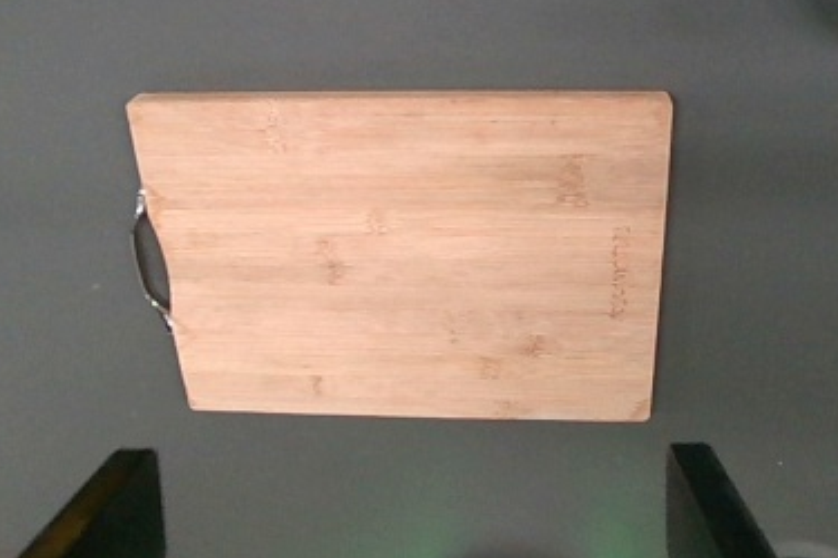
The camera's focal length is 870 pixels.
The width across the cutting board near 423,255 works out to 325 mm.
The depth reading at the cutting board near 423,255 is 559 mm.
